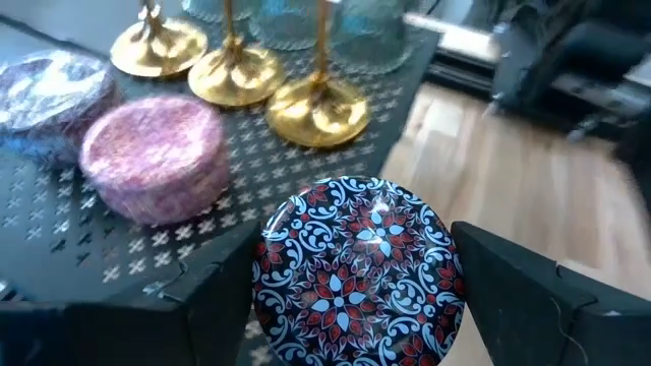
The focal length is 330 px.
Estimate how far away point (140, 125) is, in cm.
14.0
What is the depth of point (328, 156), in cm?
18.7
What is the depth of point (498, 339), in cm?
8.1
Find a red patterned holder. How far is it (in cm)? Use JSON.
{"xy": [155, 150], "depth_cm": 13.2}
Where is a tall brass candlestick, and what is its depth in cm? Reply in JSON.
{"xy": [159, 47], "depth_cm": 22.1}
